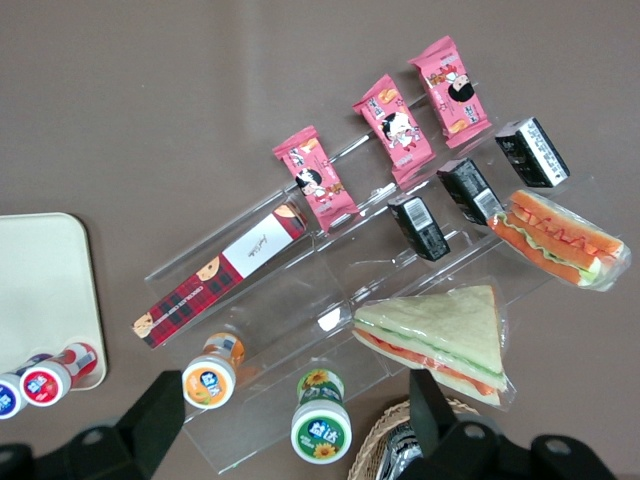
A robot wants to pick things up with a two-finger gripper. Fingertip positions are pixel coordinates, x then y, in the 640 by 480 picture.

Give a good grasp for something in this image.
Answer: [[207, 252], [241, 290]]

